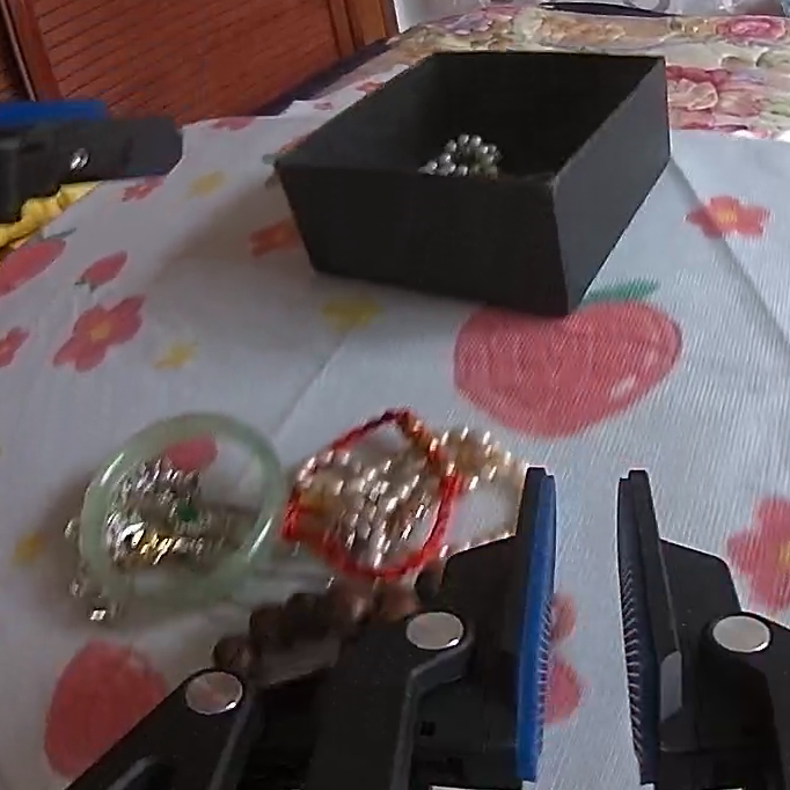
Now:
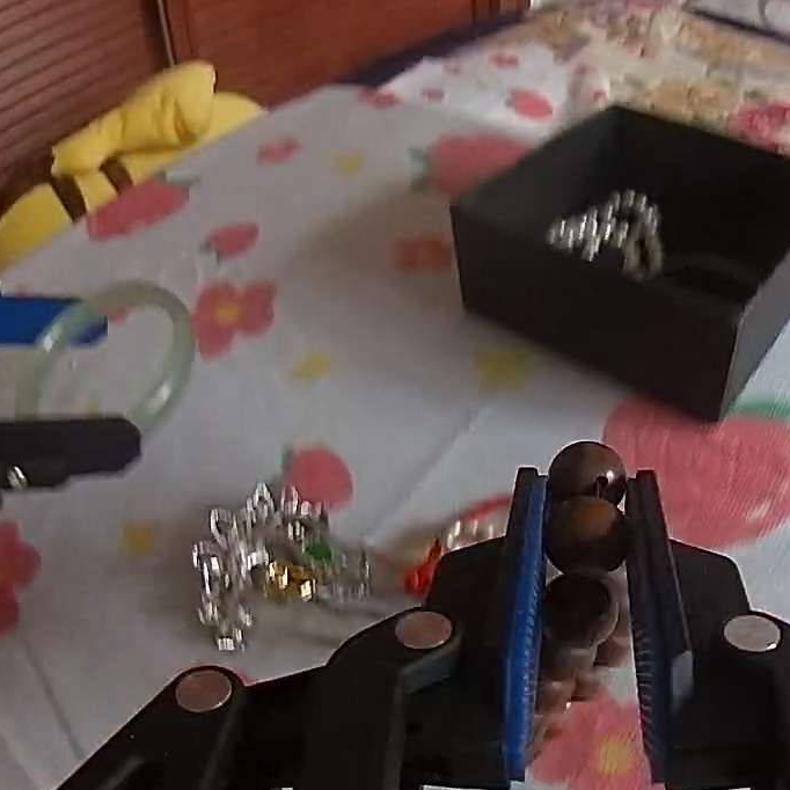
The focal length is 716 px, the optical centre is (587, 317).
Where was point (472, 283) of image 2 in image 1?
[314, 240]
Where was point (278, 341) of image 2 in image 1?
[146, 341]
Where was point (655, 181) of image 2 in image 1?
[486, 119]
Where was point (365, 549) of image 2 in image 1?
[230, 503]
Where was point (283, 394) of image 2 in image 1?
[151, 384]
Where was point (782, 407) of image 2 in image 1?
[637, 289]
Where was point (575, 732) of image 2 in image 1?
hidden
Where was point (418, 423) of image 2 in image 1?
[275, 378]
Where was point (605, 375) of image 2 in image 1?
[452, 296]
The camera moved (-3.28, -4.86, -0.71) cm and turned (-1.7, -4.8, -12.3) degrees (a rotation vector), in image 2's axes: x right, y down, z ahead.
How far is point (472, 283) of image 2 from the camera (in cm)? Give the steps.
In image 1: (314, 240)
Lens distortion: too large to triangulate
Depth: about 30.3 cm
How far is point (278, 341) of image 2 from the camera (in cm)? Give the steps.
In image 1: (146, 341)
Lens distortion: too large to triangulate
Depth: about 30.0 cm
